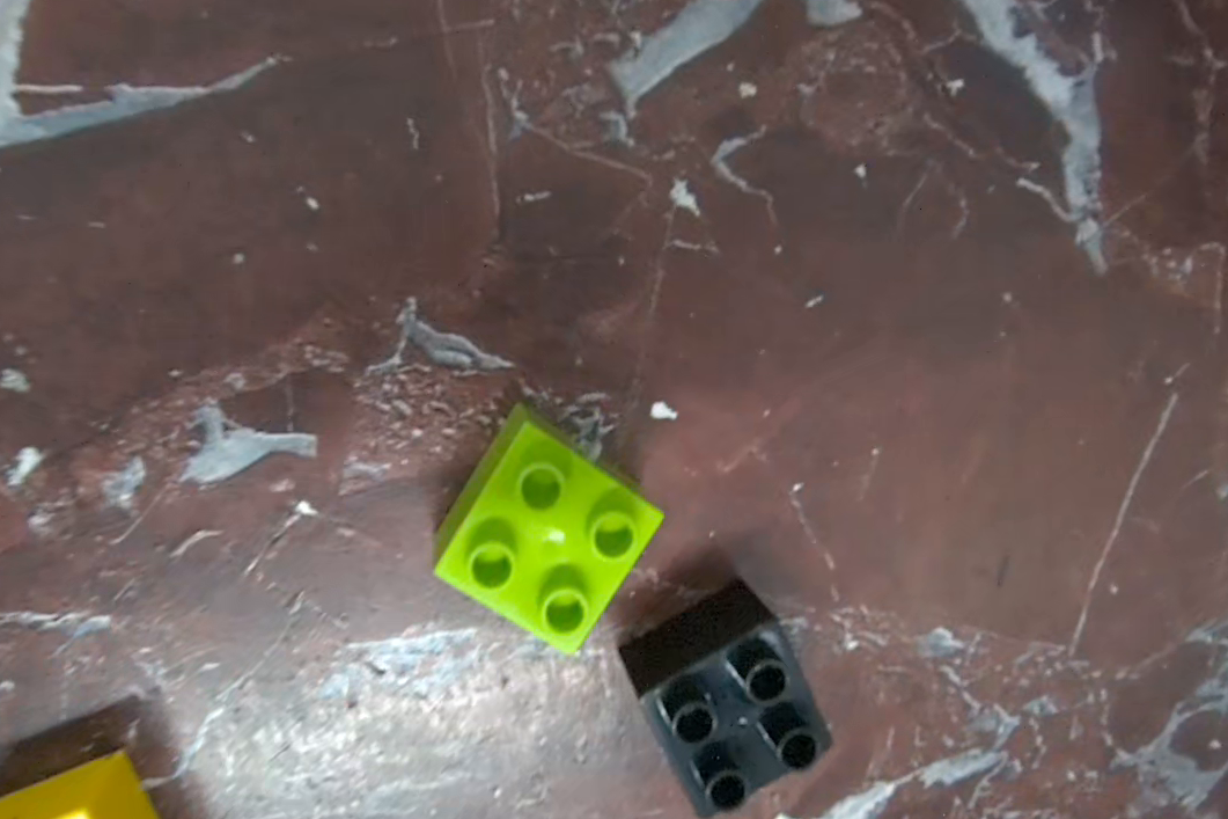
Let's figure out how wide the lime-green lego brick near 551,529 is. Answer in centimeters. Tell me briefly. I'd say 3.4 cm.
Could you estimate how far the lime-green lego brick near 551,529 is from the camera? Answer in centimeters. Tell me briefly. About 14.6 cm from the camera.
